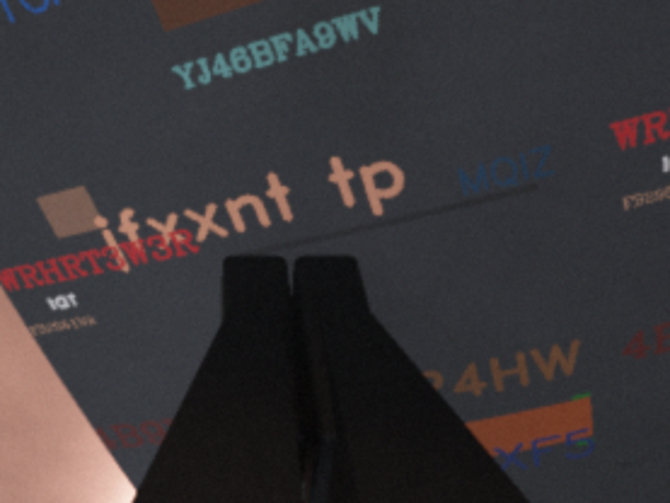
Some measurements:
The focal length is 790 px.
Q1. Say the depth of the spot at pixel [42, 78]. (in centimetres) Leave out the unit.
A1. 11.2

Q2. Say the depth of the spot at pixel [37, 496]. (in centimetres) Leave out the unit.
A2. 25.2

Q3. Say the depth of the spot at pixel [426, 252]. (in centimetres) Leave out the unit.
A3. 12.9

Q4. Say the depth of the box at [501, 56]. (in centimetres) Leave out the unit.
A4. 10.8

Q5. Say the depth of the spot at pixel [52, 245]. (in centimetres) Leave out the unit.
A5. 13.1

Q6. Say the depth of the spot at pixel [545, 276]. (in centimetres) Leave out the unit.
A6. 13.1

